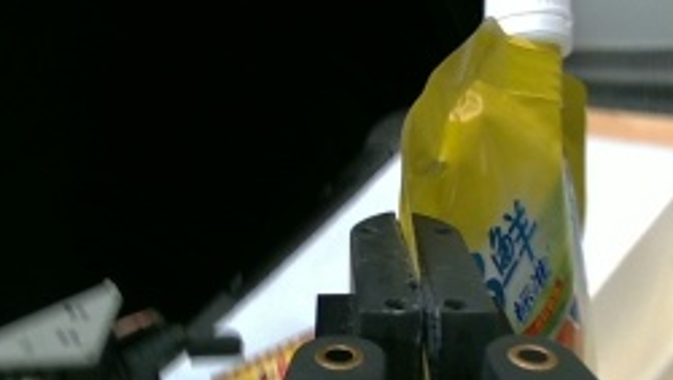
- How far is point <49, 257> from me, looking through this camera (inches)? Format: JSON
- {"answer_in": 51.6}
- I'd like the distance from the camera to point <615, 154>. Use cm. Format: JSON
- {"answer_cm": 50.8}
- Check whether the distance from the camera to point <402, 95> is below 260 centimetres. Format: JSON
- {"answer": true}
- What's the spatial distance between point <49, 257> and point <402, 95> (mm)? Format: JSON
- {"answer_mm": 1082}
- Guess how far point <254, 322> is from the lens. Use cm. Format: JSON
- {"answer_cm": 57.0}
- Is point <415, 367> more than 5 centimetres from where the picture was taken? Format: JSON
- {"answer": true}
